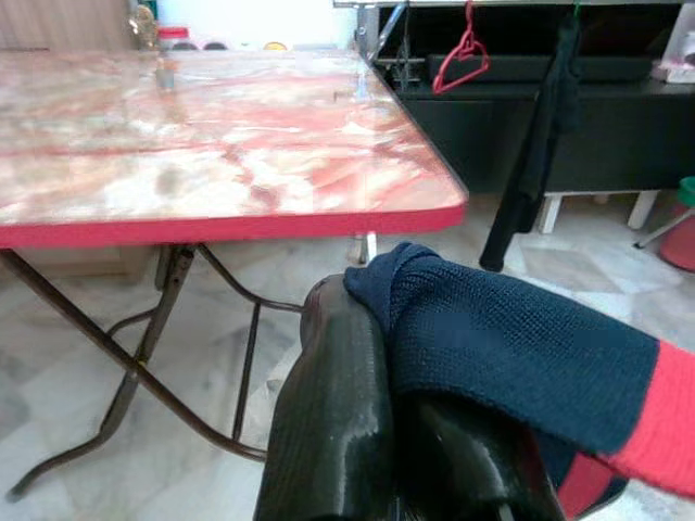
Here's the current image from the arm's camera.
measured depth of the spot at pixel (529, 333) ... 6 cm
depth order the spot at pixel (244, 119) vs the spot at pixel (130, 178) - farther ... The spot at pixel (244, 119)
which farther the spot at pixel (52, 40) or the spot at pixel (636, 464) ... The spot at pixel (52, 40)
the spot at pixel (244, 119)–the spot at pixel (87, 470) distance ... 82 cm
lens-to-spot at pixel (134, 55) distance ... 90 cm
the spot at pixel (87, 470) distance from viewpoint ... 89 cm
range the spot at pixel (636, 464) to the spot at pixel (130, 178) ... 38 cm
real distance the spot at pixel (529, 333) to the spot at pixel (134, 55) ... 106 cm
